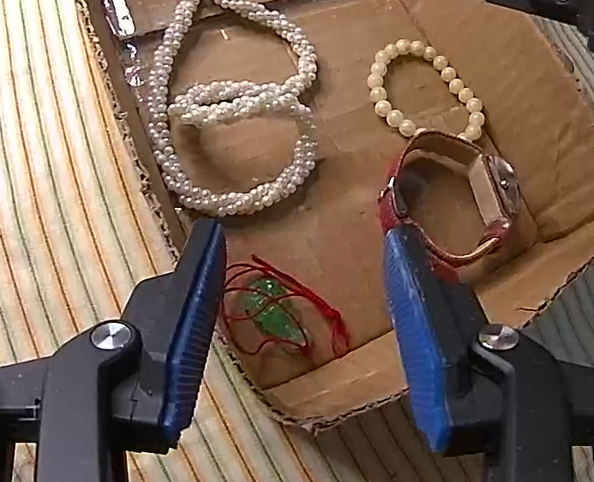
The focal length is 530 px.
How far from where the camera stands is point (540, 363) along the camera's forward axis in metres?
0.08

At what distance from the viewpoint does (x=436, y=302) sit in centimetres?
9.5

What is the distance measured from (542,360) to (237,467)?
147 millimetres

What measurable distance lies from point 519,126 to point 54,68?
0.728ft

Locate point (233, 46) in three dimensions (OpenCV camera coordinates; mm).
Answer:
(-30, -90, 234)

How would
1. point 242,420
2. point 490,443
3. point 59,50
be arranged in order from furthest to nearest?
point 59,50 → point 242,420 → point 490,443

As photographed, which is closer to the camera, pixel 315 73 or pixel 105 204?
pixel 105 204

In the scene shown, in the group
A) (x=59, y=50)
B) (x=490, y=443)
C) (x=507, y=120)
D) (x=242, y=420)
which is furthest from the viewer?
(x=507, y=120)

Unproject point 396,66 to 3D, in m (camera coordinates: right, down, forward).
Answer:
(0.051, -0.087, 0.253)

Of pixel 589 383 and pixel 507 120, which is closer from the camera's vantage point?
pixel 589 383

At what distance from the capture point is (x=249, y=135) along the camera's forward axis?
225mm

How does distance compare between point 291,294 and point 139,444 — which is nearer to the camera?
point 139,444

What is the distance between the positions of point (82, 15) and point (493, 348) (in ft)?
0.52

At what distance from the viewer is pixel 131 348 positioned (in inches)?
3.17

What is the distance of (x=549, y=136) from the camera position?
222 mm

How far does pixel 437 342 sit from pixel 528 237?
0.18 meters

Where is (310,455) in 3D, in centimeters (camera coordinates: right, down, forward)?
(0.5, 8.6, 19.8)

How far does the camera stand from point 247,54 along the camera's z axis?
235 mm

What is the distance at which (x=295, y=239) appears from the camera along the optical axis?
0.21m

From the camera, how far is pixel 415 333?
93 millimetres

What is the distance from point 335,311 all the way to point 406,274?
0.356 ft

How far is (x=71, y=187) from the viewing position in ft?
0.67
